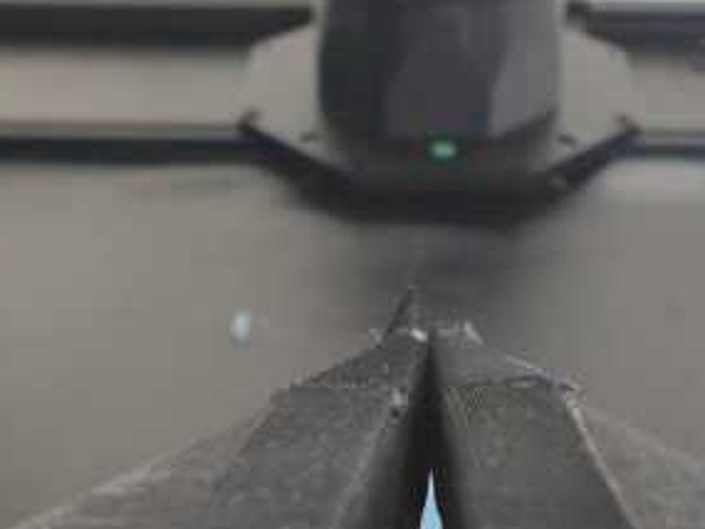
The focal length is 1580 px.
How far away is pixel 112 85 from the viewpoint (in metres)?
0.922

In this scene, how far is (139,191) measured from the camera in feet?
2.655

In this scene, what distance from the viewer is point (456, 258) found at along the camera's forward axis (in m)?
0.744

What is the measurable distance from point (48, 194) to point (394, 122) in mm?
179

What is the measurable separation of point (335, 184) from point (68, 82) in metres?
0.209

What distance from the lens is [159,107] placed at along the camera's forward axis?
35.23 inches

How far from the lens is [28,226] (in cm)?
77.8

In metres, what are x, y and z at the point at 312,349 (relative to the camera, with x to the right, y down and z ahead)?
(-0.017, 0.037, 0.675)

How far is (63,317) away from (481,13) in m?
0.242

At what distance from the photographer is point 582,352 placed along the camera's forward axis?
26.40 inches

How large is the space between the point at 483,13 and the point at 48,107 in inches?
10.85

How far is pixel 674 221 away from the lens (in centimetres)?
77.6

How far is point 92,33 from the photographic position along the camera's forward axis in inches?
39.08

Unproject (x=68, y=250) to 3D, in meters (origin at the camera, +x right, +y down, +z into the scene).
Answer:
(-0.134, -0.006, 0.756)

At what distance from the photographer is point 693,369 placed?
65.8cm

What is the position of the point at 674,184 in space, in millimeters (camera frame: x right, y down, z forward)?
(167, -42, 812)
